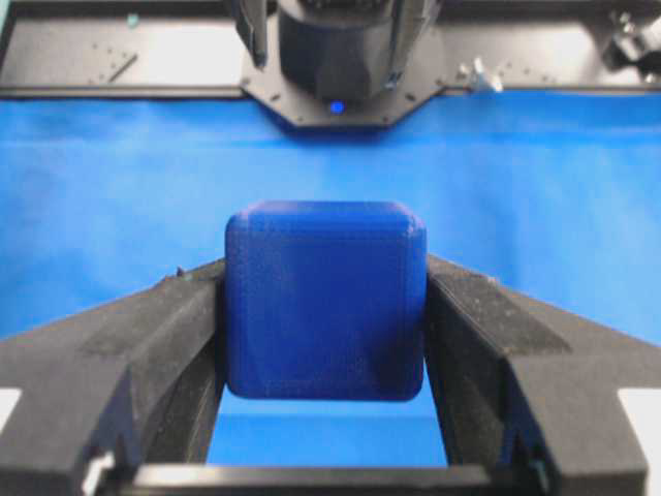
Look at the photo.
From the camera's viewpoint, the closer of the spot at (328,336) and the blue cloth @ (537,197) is the spot at (328,336).
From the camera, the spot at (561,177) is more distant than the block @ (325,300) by 0.451 m.
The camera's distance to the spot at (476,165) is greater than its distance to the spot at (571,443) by 0.511 m.
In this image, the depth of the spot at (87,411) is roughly 0.089 m.
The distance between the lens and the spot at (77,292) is 0.520 m.
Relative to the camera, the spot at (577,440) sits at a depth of 0.086 m.
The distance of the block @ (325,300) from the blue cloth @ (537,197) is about 0.479 m.
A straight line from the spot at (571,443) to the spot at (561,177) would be 0.541 m long.
